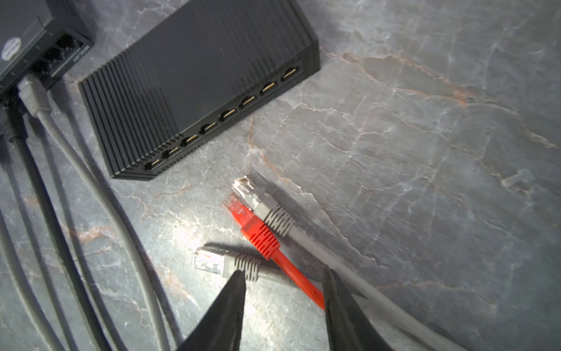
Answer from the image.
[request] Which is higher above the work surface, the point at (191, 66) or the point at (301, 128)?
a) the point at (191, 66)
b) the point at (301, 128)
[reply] a) the point at (191, 66)
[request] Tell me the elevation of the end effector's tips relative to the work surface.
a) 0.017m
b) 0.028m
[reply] b) 0.028m
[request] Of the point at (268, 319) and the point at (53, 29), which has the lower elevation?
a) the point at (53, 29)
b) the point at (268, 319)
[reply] b) the point at (268, 319)
